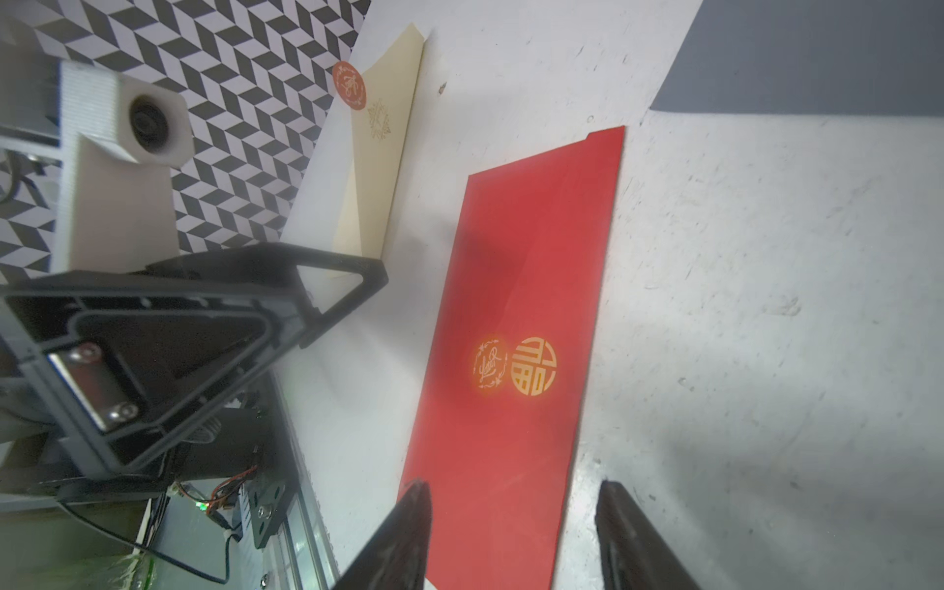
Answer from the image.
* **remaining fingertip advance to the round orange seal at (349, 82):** 222 mm
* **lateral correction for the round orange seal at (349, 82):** left
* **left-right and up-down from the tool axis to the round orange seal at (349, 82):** left 109 mm, up 118 mm
